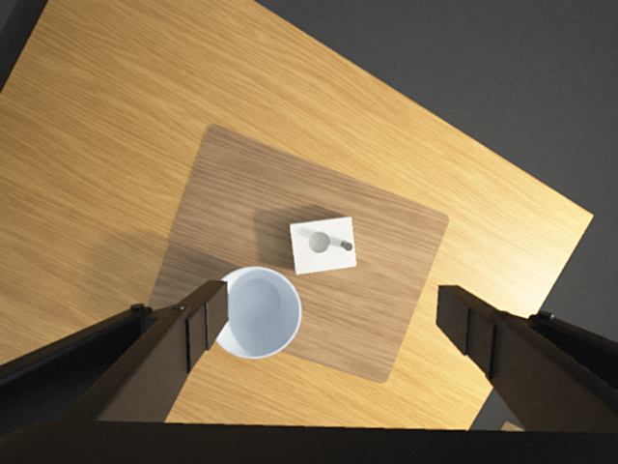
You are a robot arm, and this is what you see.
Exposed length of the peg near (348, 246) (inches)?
1 inch.
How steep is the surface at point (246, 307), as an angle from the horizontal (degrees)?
0°.
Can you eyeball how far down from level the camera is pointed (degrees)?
83°.
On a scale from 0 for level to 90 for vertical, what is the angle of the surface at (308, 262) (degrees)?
0°.
